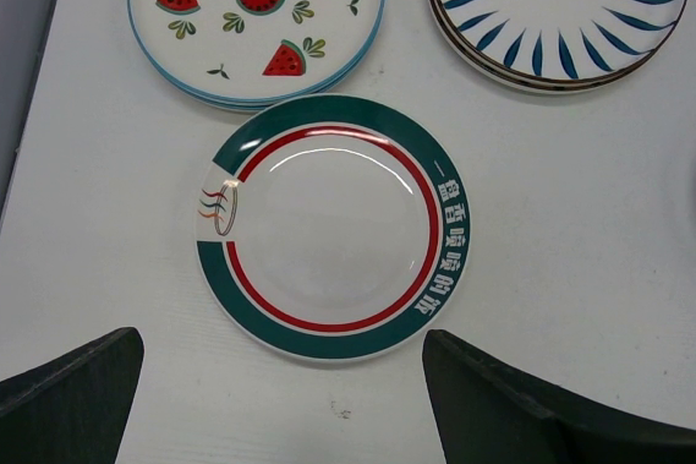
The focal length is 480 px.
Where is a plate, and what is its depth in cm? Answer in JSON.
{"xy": [333, 217], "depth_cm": 36.6}
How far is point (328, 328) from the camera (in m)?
0.341
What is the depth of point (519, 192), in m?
0.364
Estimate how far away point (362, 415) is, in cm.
34.0
